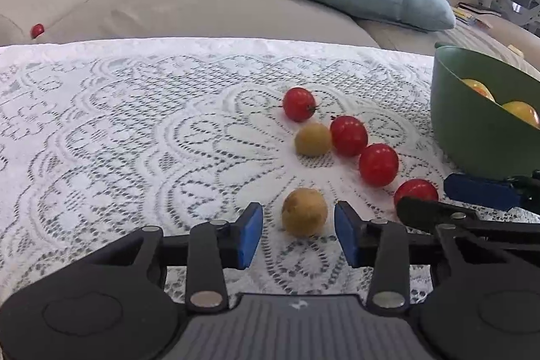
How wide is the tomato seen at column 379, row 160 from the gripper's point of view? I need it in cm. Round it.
3 cm

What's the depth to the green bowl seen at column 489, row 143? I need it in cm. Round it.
21 cm

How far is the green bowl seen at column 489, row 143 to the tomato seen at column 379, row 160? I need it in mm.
90 mm

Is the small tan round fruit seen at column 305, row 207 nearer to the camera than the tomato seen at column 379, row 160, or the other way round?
the small tan round fruit

